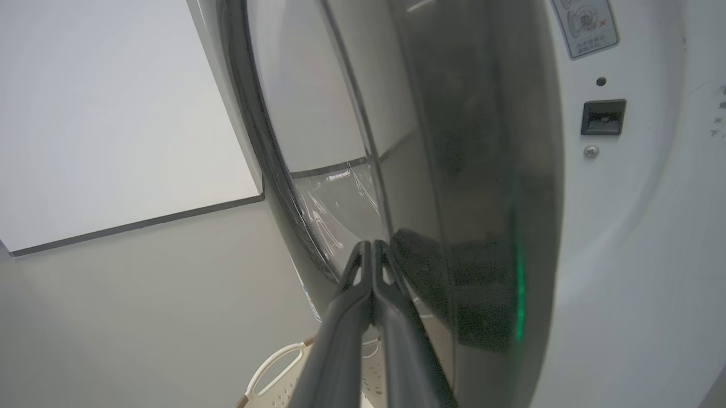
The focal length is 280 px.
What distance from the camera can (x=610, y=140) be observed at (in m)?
0.15

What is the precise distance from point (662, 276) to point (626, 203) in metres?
0.04

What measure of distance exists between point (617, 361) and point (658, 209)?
0.12 metres

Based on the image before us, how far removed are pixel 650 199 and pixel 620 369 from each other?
0.13 metres

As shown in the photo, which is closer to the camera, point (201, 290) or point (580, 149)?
point (580, 149)

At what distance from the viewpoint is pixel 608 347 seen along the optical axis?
188 mm

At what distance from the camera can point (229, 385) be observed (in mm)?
561

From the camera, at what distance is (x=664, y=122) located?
0.13 metres

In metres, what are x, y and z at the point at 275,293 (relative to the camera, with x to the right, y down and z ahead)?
(-0.247, 0.260, 0.795)

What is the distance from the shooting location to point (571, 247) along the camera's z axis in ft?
0.62

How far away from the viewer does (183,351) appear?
2.173 ft

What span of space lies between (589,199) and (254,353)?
675 millimetres

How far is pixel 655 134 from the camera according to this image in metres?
0.14

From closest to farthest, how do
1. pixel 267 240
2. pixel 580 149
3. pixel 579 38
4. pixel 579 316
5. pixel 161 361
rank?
1. pixel 579 38
2. pixel 580 149
3. pixel 579 316
4. pixel 161 361
5. pixel 267 240

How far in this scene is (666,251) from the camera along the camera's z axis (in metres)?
0.14

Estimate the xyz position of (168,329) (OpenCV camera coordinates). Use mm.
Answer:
(-521, 344, 738)

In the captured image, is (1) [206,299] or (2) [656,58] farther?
(1) [206,299]

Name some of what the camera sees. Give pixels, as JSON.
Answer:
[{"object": "dark skirting", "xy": [136, 224]}]
